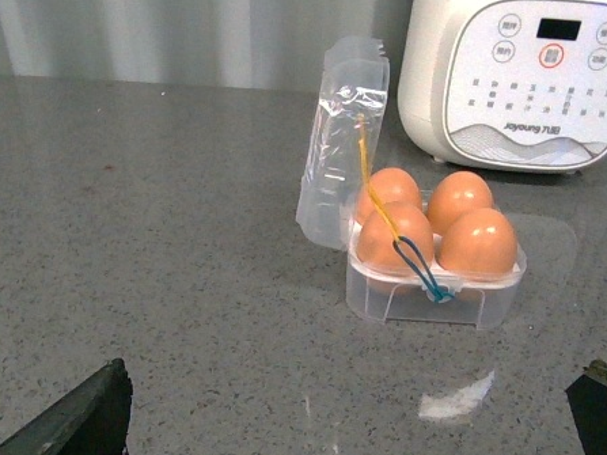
Query: Find the distance between pixel 251,106 and the camera. (Unit: mm)
Result: 675 mm
Query: How far back from the lens is pixel 552,198? (Unit: mm)
Result: 471 mm
Query: Find the depth of pixel 34,135. (Unit: mm)
Result: 555 mm
Query: Give me the range from the camera to pixel 606,347. (Unit: mm)
Result: 297 mm
Query: What is the distance between the camera and pixel 120,207? (Unit: mm)
Result: 421 mm
